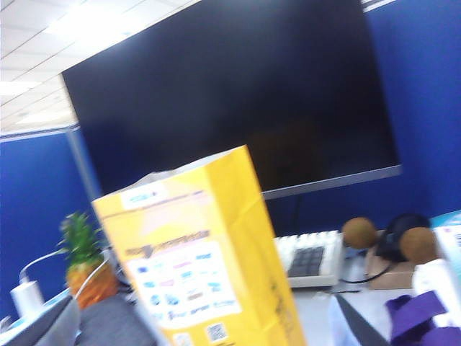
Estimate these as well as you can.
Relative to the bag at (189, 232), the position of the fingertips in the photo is lower.
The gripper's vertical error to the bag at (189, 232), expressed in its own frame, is 0.151 metres down.
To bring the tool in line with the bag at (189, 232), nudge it left.
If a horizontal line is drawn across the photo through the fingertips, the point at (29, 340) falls below it.
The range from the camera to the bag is 0.342 metres.
